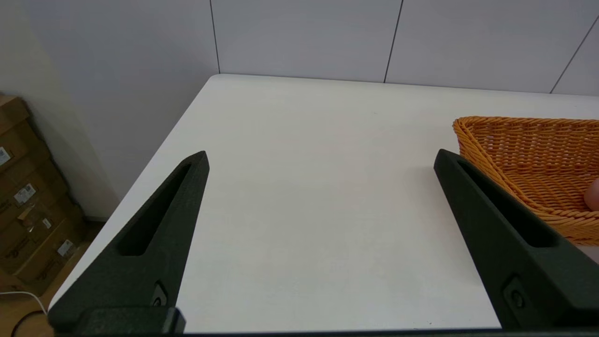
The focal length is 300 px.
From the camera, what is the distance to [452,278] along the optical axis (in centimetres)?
32.7

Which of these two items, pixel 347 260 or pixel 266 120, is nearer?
pixel 347 260

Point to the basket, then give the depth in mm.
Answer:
(529,154), 454 mm

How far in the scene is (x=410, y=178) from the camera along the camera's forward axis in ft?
1.469

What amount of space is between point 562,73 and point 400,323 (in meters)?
0.733

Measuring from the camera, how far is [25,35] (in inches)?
24.57

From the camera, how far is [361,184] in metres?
0.431

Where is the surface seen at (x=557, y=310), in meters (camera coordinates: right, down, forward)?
(0.055, 0.030, 0.065)

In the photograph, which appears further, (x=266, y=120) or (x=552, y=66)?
(x=552, y=66)

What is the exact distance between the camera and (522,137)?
440 mm

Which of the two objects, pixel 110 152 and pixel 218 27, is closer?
pixel 218 27

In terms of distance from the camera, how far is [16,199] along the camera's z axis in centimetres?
77.0

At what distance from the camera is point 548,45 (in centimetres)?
63.7

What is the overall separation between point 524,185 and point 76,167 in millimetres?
1065

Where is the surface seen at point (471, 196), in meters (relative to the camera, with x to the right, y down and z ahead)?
(0.054, 0.008, 0.097)

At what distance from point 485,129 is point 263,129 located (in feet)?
1.116

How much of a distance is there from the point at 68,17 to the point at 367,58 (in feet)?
2.011

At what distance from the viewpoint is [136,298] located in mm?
63
